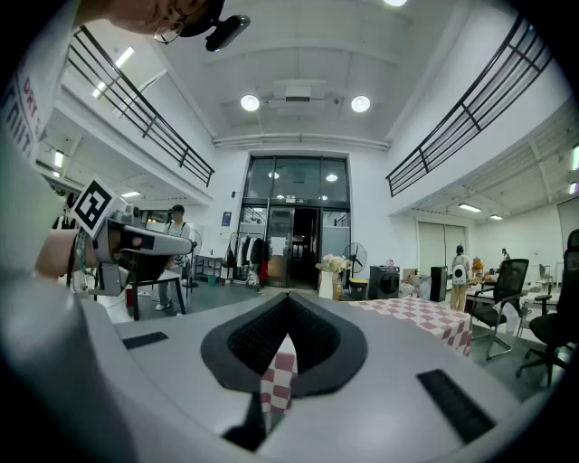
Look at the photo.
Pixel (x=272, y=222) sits 419 centimetres from the camera.
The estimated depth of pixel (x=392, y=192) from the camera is 369 centimetres.
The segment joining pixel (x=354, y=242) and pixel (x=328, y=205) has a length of 138 centimetres.
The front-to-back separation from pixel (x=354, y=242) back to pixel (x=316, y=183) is 94 centimetres.
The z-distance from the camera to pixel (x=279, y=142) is 433 centimetres.
